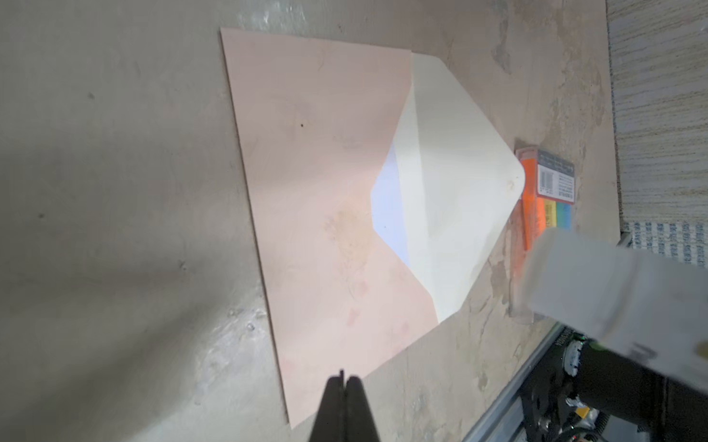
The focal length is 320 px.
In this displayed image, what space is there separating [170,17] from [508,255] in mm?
270

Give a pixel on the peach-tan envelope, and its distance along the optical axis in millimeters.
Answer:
(325, 184), 155 millimeters

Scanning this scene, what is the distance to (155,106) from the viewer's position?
0.361 ft

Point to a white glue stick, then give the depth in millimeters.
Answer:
(600,283), 78 millimeters

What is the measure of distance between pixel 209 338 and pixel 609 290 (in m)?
0.127

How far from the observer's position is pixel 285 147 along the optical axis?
0.464 ft

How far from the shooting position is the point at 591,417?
15.22 inches

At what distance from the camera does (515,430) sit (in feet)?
0.948

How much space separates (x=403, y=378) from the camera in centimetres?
19.5

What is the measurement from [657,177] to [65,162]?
68.1 centimetres

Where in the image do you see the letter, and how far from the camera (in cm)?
(388, 206), 18.2 cm

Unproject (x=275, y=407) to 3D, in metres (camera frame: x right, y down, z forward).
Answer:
(-0.035, 0.076, 0.142)

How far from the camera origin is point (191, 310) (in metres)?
0.119

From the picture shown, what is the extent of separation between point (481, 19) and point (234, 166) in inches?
8.74

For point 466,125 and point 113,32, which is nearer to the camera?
point 113,32

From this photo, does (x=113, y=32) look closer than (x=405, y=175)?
Yes

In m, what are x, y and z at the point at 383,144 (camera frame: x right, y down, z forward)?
(0.016, -0.040, 0.179)

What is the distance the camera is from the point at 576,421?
35.4 centimetres

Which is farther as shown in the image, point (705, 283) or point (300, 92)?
point (300, 92)

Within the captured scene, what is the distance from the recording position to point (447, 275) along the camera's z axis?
0.722ft
